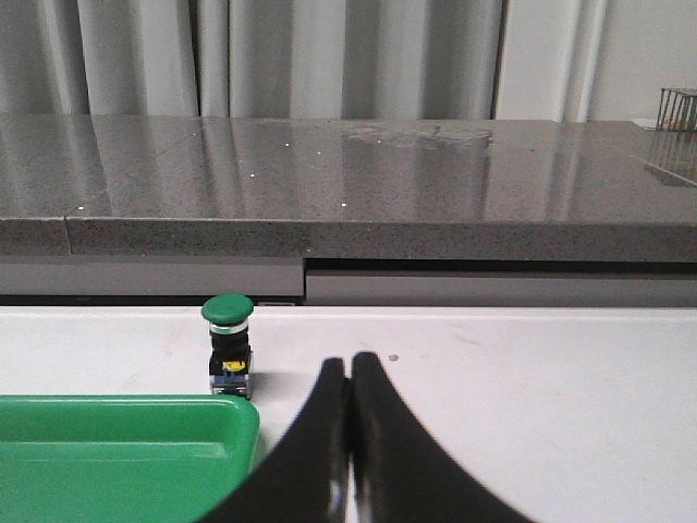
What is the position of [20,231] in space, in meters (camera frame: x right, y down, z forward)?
(-0.312, -0.017, 0.519)

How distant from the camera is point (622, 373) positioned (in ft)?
1.53

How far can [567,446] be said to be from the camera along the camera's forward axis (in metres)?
0.38

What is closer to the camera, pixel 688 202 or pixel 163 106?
pixel 688 202

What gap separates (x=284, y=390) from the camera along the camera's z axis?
43.5 cm

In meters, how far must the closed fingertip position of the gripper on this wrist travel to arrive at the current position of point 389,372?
0.35

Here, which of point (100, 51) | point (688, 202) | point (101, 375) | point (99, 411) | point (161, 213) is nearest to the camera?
point (99, 411)

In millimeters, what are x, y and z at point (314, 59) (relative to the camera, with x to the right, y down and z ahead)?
(-61, -377, 1071)

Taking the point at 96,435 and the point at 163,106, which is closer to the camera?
the point at 96,435

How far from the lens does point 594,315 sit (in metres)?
0.56

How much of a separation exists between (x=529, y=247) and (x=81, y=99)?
0.95m

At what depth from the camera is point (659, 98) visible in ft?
3.61

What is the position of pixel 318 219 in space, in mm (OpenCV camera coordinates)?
(-26, -29, 525)

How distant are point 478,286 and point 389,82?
664 mm

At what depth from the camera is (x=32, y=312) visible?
0.55 meters

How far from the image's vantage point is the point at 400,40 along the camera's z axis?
105.9 centimetres

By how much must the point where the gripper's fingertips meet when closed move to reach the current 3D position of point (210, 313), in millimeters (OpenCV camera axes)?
(-102, 15, 279)

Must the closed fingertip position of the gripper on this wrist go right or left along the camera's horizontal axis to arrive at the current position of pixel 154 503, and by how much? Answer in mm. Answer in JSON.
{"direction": "left", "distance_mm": 120}

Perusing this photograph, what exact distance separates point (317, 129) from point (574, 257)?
0.58 metres

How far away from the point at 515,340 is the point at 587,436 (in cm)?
12.7

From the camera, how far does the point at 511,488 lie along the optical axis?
0.35 metres

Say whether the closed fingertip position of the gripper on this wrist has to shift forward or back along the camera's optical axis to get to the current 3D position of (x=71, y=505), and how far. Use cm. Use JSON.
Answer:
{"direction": "forward", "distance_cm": 21.4}

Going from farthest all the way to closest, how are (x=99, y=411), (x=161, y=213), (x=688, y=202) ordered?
1. (x=688, y=202)
2. (x=161, y=213)
3. (x=99, y=411)

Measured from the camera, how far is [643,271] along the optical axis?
56.3cm

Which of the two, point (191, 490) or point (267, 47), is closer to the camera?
point (191, 490)

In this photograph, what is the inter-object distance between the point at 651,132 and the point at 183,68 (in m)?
0.89

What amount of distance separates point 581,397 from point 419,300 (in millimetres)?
186
